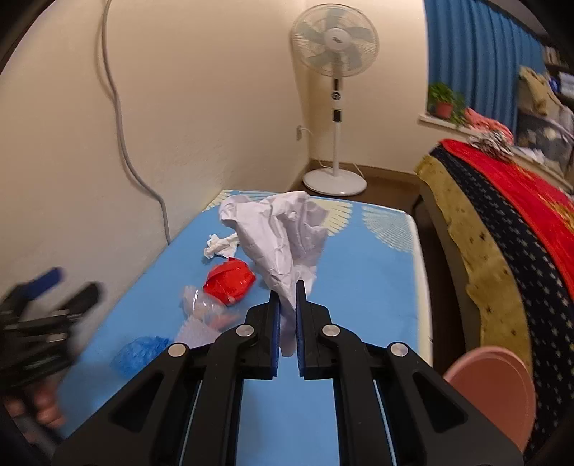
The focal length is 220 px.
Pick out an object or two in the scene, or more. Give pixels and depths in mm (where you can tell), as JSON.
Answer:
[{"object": "crumpled white paper", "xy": [280, 237], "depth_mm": 114}, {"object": "blue mattress", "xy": [366, 272], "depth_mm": 325}, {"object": "standing fan", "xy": [335, 47]}, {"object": "grey cable", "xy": [118, 118]}, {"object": "pink bin", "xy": [492, 387]}]

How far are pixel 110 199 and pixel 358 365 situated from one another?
36.5cm

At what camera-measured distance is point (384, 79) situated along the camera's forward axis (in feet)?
3.317

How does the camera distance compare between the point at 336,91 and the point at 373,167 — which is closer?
the point at 336,91

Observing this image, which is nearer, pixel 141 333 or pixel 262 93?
pixel 141 333

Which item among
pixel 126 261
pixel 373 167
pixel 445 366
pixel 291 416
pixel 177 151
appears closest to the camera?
pixel 291 416

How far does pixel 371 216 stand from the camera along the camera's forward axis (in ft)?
1.432

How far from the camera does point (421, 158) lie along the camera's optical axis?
4.108 feet

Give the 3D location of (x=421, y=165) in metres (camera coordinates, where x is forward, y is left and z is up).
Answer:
(0.938, -0.687, 0.360)

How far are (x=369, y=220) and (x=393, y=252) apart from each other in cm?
9.9

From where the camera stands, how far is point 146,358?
0.676 ft

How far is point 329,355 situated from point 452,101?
1.860 metres

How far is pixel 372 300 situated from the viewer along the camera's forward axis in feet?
0.928

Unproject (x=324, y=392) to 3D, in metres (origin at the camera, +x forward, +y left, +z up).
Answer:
(0.191, -0.040, -0.170)

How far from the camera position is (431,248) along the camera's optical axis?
89.4 cm

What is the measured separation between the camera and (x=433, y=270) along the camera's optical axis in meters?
0.793

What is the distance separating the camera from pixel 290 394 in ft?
0.632

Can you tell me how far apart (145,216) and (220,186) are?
252mm
